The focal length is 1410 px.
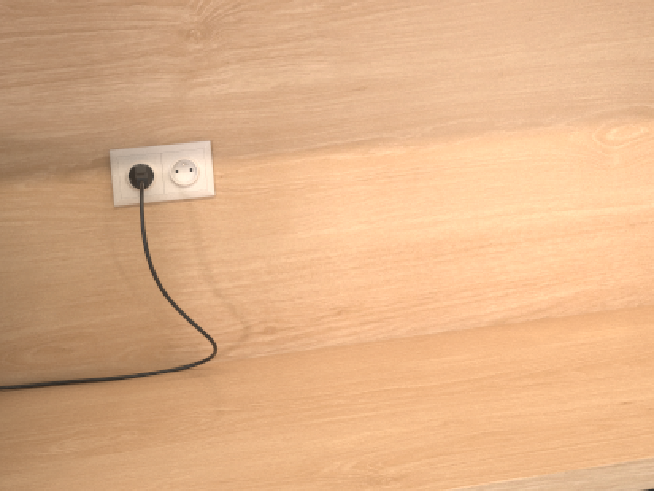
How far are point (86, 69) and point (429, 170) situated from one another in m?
0.53

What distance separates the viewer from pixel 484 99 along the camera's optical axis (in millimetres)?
2170

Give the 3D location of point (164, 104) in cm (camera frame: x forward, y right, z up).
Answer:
(210, -24, 21)

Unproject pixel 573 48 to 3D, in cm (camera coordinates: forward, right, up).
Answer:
(217, 39, 31)

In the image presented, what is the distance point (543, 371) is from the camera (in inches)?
79.7

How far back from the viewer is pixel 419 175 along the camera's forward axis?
218cm

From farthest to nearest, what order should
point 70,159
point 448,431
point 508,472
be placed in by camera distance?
point 70,159 > point 448,431 > point 508,472

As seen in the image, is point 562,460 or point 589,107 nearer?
point 562,460

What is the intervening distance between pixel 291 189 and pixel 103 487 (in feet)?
1.90

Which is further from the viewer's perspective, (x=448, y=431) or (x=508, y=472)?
(x=448, y=431)

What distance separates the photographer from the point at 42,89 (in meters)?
2.07

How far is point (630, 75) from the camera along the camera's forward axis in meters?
2.20

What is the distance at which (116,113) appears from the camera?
2.09m

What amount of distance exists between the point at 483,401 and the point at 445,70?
0.53m

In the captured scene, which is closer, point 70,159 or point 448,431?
point 448,431

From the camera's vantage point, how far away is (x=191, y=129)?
211 cm

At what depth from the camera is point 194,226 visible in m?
2.14

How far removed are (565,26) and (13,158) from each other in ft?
2.79

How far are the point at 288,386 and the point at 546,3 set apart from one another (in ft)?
2.31

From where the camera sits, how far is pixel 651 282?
2.28 metres

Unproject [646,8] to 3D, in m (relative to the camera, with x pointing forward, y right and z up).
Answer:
(2.18, 0.51, 0.37)

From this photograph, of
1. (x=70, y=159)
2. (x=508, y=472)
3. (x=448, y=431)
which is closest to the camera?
(x=508, y=472)

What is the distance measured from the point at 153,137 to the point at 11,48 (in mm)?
234
